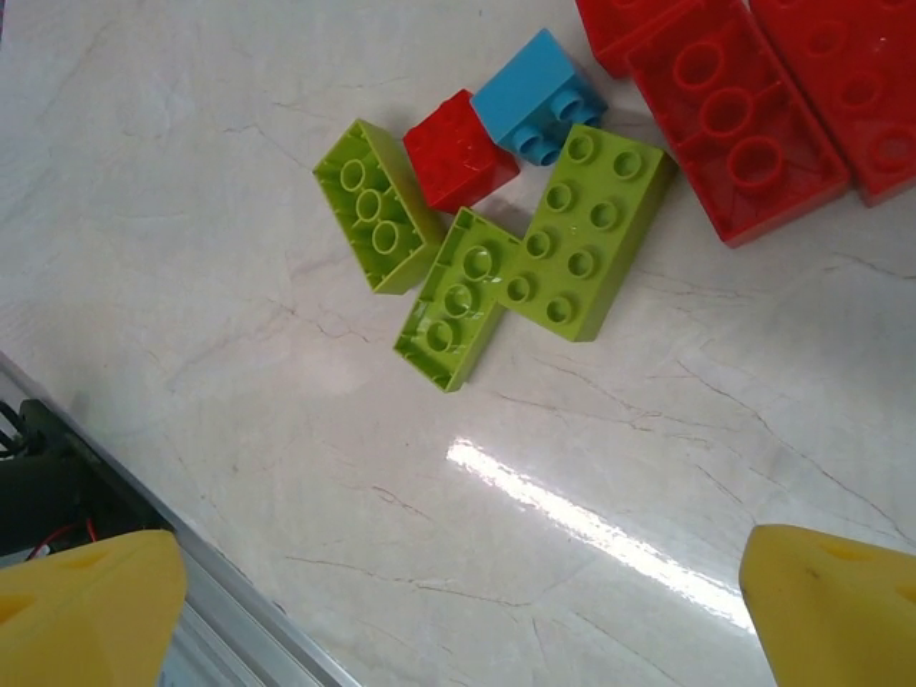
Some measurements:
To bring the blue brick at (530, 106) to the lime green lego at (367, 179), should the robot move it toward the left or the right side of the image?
left

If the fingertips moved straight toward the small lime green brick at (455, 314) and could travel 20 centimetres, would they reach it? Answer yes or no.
Yes.

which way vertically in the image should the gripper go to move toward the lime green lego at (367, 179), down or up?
up

